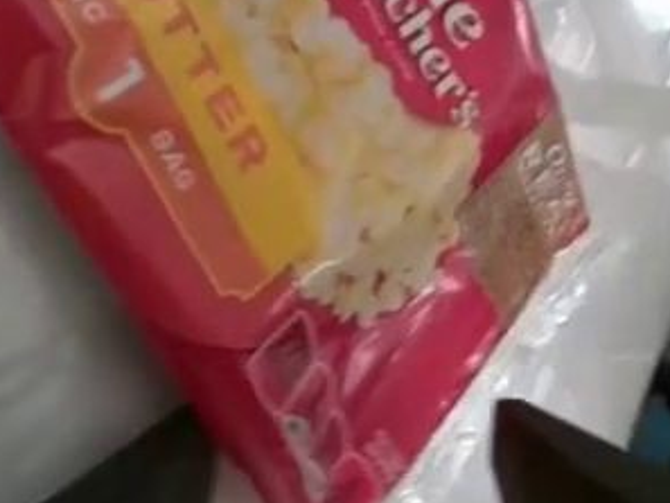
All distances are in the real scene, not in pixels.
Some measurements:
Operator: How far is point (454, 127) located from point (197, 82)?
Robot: 44 millimeters
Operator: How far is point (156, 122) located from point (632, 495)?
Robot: 62 millimeters
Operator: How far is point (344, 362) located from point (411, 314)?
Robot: 15 millimeters
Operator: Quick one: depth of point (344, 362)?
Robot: 99 millimeters
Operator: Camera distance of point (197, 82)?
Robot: 81 millimeters
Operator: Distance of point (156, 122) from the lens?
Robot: 79 millimeters
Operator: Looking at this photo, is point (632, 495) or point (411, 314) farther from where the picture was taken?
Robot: point (411, 314)
